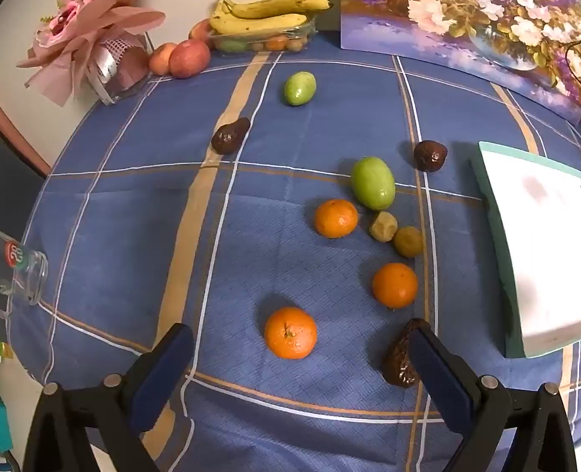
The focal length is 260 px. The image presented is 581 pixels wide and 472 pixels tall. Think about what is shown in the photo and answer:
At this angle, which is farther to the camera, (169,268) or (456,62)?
(456,62)

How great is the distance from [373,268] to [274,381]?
0.121 m

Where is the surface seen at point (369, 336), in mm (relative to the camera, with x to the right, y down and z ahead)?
(61, 78, 183)

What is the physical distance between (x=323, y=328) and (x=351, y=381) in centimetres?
4.8

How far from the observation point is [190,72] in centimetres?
34.9

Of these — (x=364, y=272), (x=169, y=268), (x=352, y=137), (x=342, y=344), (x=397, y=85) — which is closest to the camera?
(x=342, y=344)

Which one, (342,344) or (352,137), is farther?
(352,137)

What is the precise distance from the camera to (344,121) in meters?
0.273

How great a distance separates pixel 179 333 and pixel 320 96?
12.18 inches

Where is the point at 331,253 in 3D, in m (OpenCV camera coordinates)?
(0.035, 0.015, 0.214)

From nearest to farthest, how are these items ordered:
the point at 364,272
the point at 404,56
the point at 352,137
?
the point at 364,272 → the point at 352,137 → the point at 404,56

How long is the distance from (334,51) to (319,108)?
172mm

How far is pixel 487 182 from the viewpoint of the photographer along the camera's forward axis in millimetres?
200

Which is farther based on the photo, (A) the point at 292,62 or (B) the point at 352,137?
(A) the point at 292,62

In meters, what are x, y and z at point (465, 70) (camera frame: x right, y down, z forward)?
(0.309, -0.304, 0.311)

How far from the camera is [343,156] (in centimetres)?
25.2

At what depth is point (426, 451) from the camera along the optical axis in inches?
5.23

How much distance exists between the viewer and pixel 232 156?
267 millimetres

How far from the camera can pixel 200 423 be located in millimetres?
164

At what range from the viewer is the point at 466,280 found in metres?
0.189

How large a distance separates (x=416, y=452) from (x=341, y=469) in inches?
2.66

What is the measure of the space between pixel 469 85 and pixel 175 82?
503 mm

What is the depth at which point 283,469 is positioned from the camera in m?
0.139
